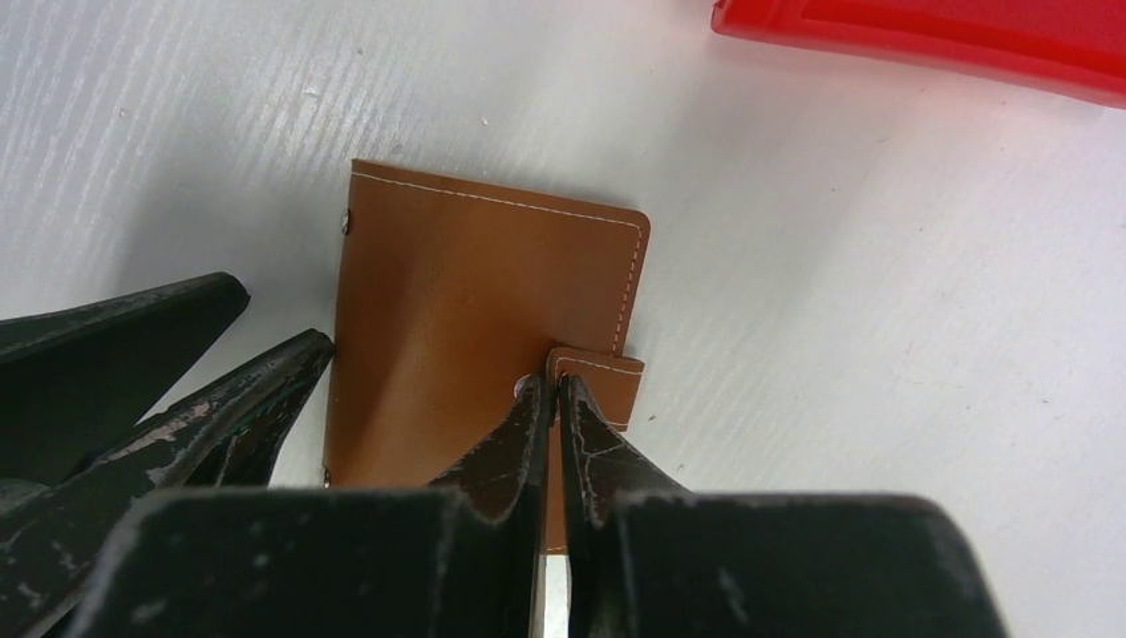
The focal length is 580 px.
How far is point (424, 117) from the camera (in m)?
0.149
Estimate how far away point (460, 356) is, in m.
0.159
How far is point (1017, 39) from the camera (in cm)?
12.7
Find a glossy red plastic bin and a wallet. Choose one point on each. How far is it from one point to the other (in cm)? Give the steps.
Glossy red plastic bin: at (1037, 43), depth ≈ 12.8 cm
Wallet: at (490, 271), depth ≈ 15.3 cm
Offset across the image ≈ 13.5 cm
Depth offset = 15.3 − 12.8 = 2.5 cm
Straight-line distance = √(offset across the image² + depth offset²) = √(13.5² + 2.5²) = 13.7 cm
